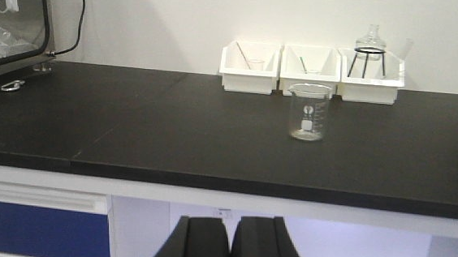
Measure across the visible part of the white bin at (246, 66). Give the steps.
Real size ≈ 15.4 cm
Edges: (220, 64), (278, 69)
Size in pixels = √((278 - 220)² + (69 - 64)²) = 58 px
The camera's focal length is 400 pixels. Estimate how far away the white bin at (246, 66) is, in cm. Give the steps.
Distance = focal length × real size / size in pixels = 400 × 15.4 / 58 = 106.2 cm
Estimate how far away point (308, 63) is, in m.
1.254
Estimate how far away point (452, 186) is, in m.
0.604
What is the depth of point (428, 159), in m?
0.697
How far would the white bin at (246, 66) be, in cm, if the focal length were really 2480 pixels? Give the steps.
Distance = focal length × real size / size in pixels = 2480 × 15.4 / 58 = 658.5 cm
